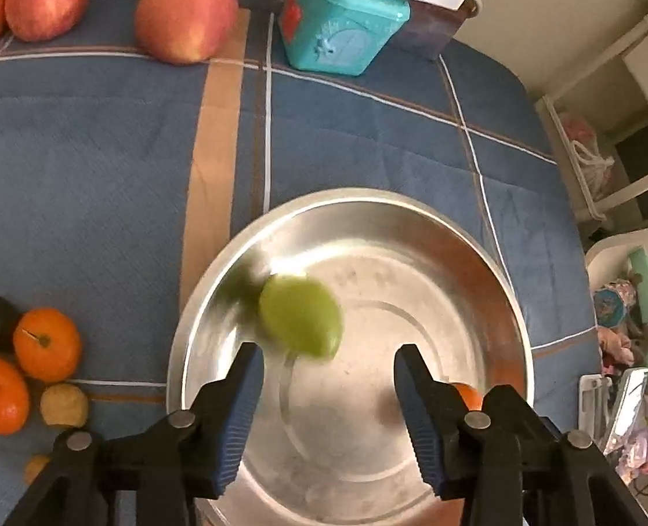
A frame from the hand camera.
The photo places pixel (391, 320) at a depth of twenty-two centimetres.
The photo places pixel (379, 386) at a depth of twenty centimetres.
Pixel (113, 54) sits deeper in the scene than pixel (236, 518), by six centimetres.
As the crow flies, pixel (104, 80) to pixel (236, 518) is twenty-six centimetres.
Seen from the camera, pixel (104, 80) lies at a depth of eighteen centimetres.
